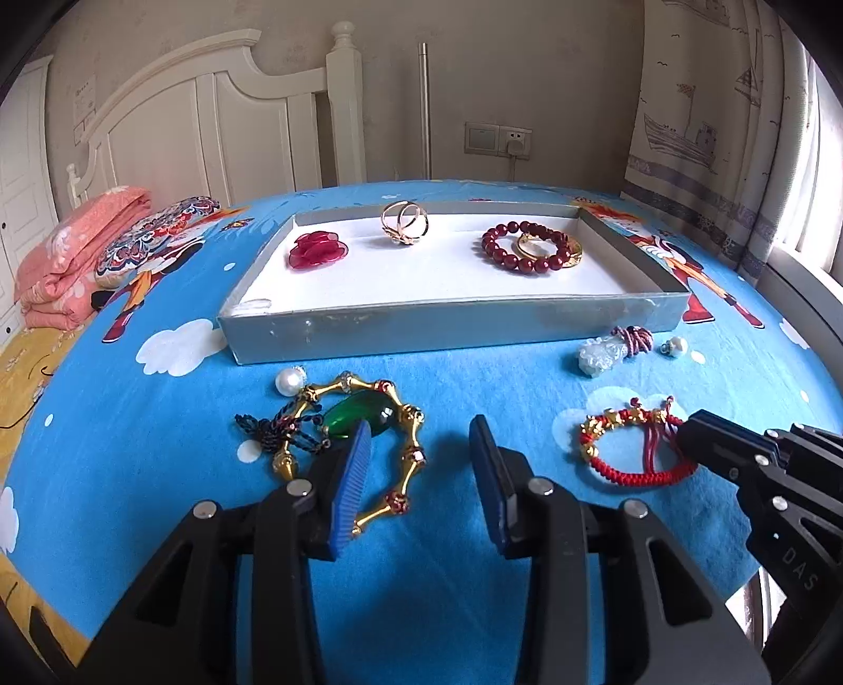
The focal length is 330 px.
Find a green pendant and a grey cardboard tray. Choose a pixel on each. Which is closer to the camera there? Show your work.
Green pendant: at (370, 405), depth ≈ 13.4 cm
Grey cardboard tray: at (405, 326), depth ≈ 15.7 cm
Depths: 13.4 < 15.7
Closer: green pendant
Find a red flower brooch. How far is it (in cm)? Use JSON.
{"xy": [317, 248], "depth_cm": 23.3}
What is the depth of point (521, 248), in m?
0.253
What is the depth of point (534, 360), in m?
0.165
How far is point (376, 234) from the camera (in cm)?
28.4
